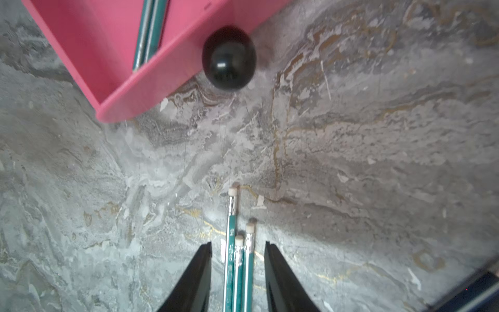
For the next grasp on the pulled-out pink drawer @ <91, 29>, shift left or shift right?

The pulled-out pink drawer @ <91, 29>? left.

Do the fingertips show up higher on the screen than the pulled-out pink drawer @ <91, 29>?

No.

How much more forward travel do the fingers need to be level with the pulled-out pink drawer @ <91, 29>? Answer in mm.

I'd say 88 millimetres.

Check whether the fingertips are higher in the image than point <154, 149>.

No.

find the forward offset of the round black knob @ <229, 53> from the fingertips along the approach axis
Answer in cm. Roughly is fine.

About 4 centimetres, forward only.

